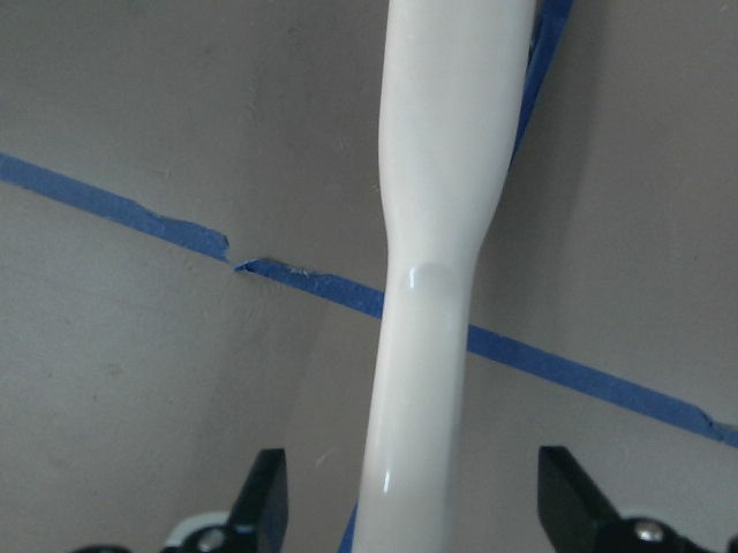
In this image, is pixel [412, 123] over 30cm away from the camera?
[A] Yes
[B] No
[B]

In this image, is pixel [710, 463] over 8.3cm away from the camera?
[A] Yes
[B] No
[A]

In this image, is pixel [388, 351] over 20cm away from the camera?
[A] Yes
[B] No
[B]

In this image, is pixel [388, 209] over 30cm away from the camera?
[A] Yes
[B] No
[B]

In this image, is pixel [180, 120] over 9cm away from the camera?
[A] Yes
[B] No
[A]

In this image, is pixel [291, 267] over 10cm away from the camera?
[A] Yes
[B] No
[A]

